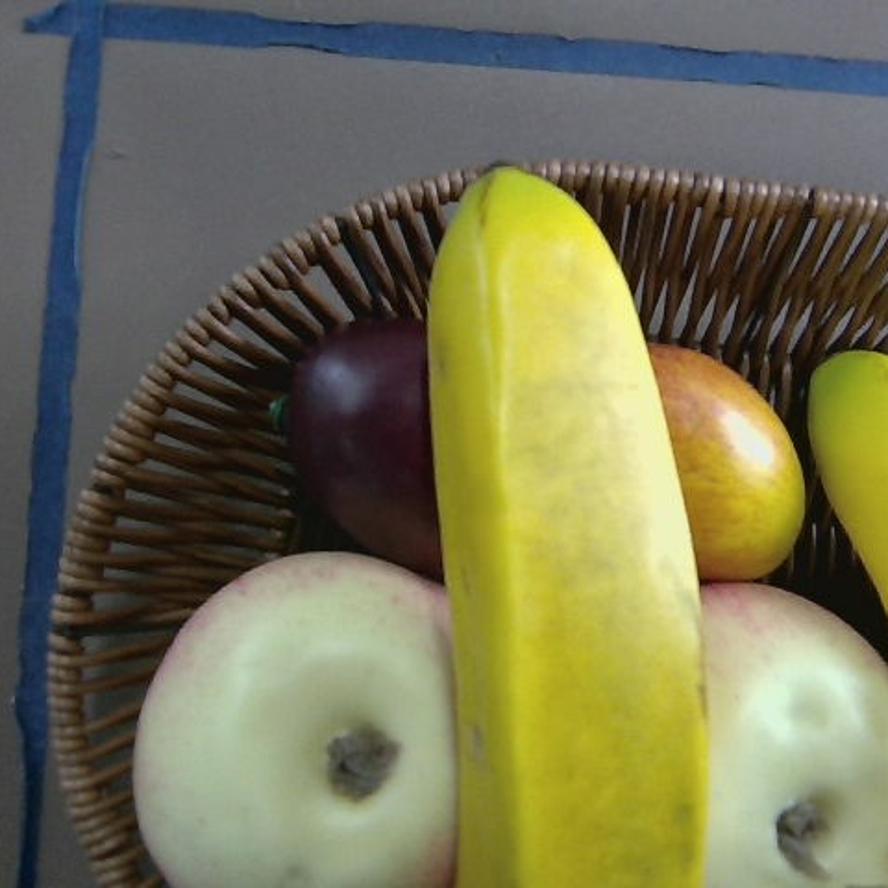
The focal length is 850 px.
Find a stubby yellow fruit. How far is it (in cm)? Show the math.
Location: (739, 467)
Endpoints: (714, 359), (762, 576)
Size in the image = sqrt((762 - 714)^2 + (576 - 359)^2) = 222 px
Real size ≈ 5.0 cm
Distance = focal length * real size / size in the image = 850 * 5.0 / 222 = 19.1 cm
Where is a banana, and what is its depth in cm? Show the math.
Location: (567, 537)
Endpoints: (441, 536), (687, 522)
Size in the image = sqrt((687 - 441)^2 + (536 - 522)^2) = 246 px
Real size ≈ 4.2 cm
Distance = focal length * real size / size in the image = 850 * 4.2 / 246 = 14.5 cm
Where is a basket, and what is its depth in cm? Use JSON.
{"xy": [768, 276], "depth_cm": 21.1}
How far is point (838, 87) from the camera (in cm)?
24.3
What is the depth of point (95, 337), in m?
0.236
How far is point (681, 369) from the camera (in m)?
0.181
